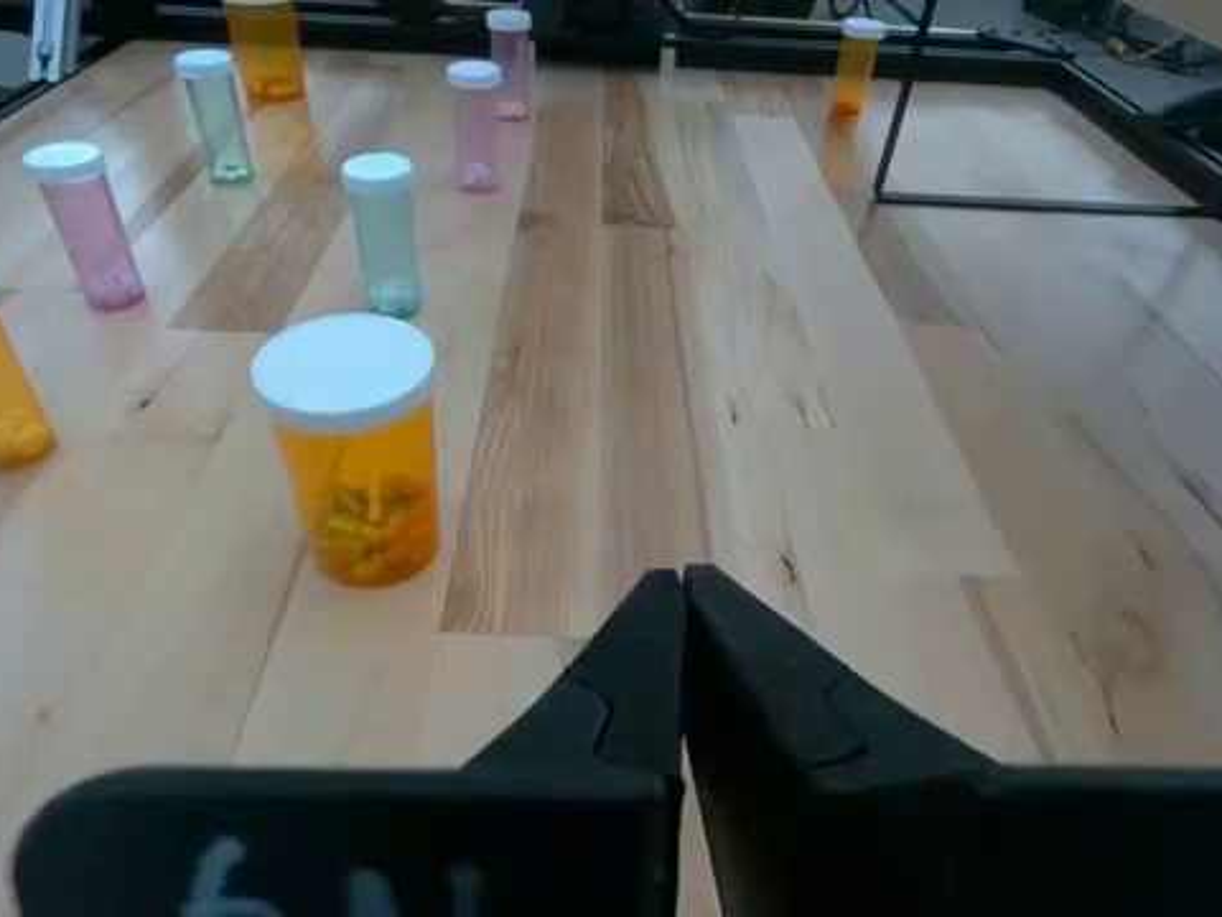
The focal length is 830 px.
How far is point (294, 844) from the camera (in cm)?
3.4
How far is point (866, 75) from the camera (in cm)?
55.2
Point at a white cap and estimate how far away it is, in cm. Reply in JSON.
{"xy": [347, 368], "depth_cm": 20.6}
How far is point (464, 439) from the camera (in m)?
0.291
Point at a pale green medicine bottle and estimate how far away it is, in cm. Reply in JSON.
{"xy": [204, 75], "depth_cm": 40.2}
